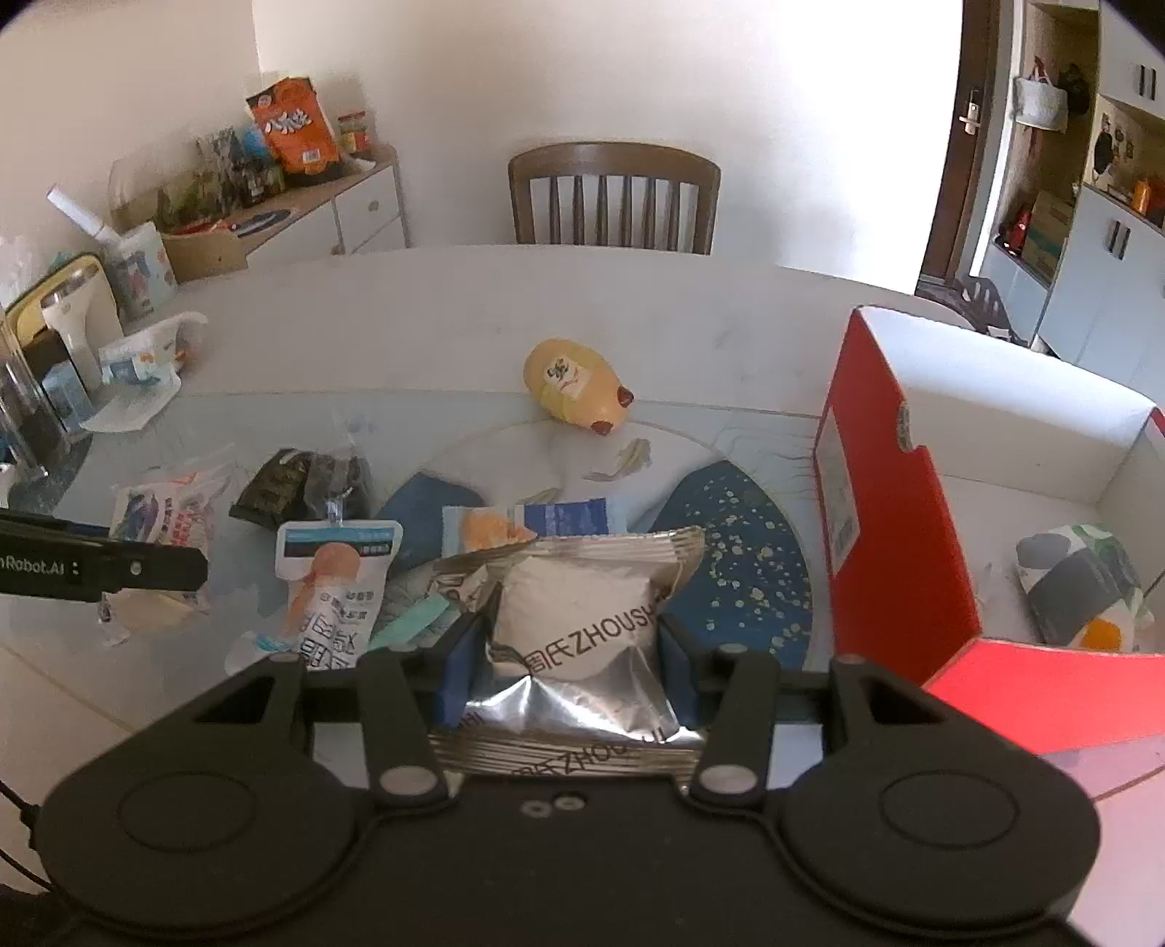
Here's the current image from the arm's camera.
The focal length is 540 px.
Reading the image from its right edge, does the white pouch come later than the blue-and-orange cracker packet at pixel 525,521?

Yes.

When the yellow toy is pulled away from the dark packet at pixel 306,485, which side of the yellow toy goes last, left or right?

Left.

